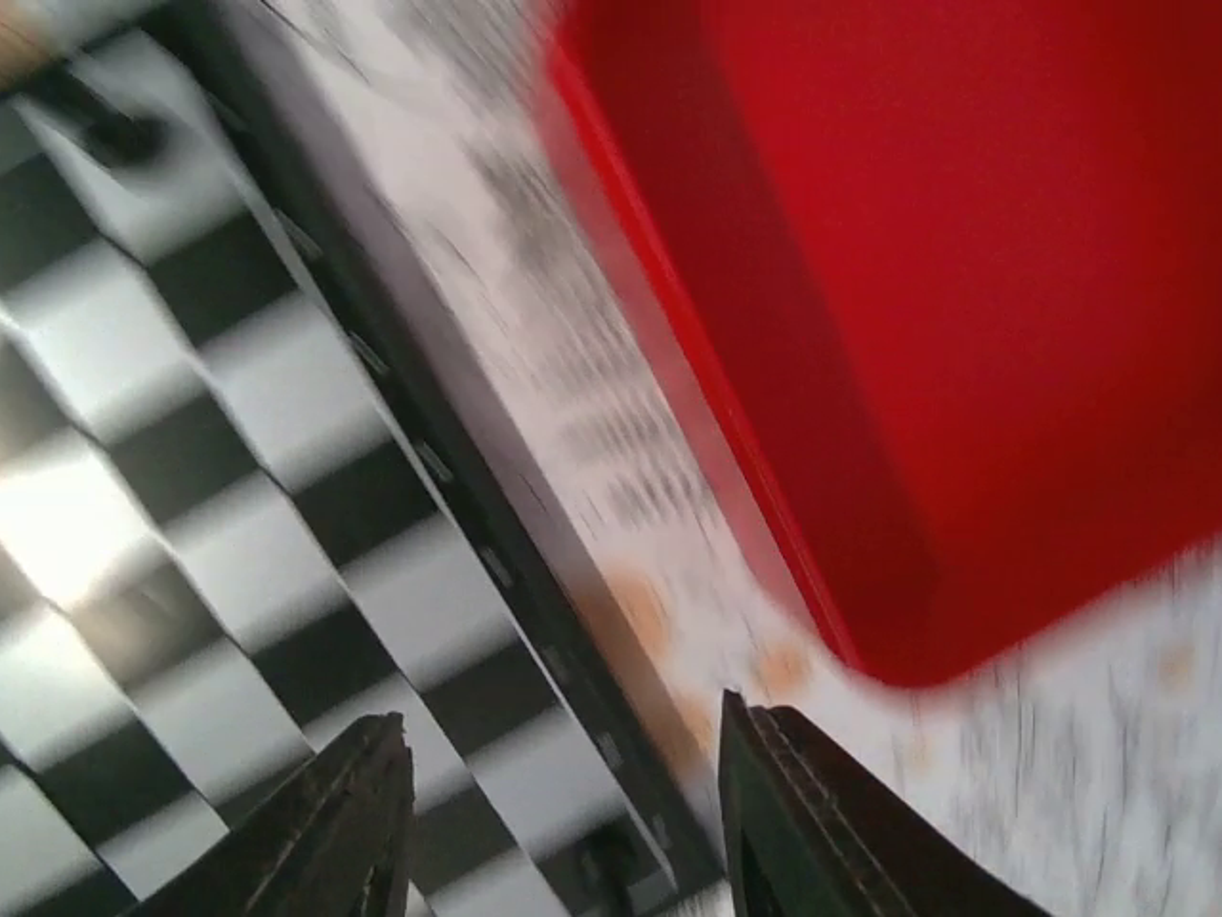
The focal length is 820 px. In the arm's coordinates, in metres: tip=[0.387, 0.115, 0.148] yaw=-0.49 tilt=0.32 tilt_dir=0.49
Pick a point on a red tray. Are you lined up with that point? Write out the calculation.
Red tray: pixel (991, 214)
Where the gripper would land: (503, 516)
Gap right in the image: about 0.138 m
Gap up in the image: about 0.076 m
Image right, in the arm's axes = (cos(yaw), sin(yaw)) = (cos(-0.49), sin(-0.49)) = (0.882, -0.471)
Image up, in the arm's axes = (-sin(yaw), cos(yaw)) = (0.471, 0.882)
Move = gap right * image right + gap up * image up = 0.138 * (0.882, -0.471) + 0.076 * (0.471, 0.882) = (0.158, 0.002) m
Goal = tip + move = (0.387, 0.115) + (0.158, 0.002) = (0.545, 0.117) m
Length of the move = sqrt(0.158^2 + 0.002^2) = 0.158 m
Lined up (within 0.02 m)? 0.158 >= 0.02, so no
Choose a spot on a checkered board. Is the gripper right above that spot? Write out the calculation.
Checkered board: pixel (113, 558)
Where the gripper would land: (503, 516)
Gap right in the image: about -0.098 m
Gap up in the image: about -0.006 m
Image right, in the arm's axes = (cos(yaw), sin(yaw)) = (cos(-0.49), sin(-0.49)) = (0.882, -0.471)
Image up, in the arm's axes = (-sin(yaw), cos(yaw)) = (0.471, 0.882)
Move = gap right * image right + gap up * image up = -0.098 * (0.882, -0.471) + (-0.006) * (0.471, 0.882) = (-0.089, 0.041) m
Goal = tip + move = (0.387, 0.115) + (-0.089, 0.041) = (0.298, 0.156) m
Length of the move = sqrt((-0.089)^2 + 0.041^2) = 0.098 m
Lined up (within 0.02 m)? 0.098 >= 0.02, so no
